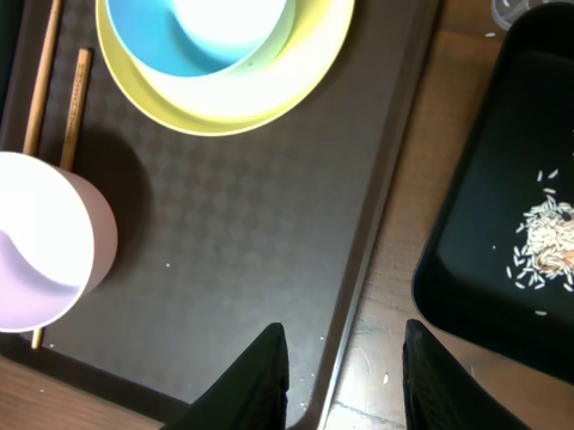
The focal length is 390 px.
Prompt: In camera terms, does the TCP go up or down to point at the light blue bowl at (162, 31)?
Response: It's up.

Prompt: Which way, and how far, should the hand shift sideways to be centered on the light blue bowl?
Response: That's 122 mm to the left.

Prompt: How far forward until the jaws are level with the light blue bowl?
Response: 220 mm forward.

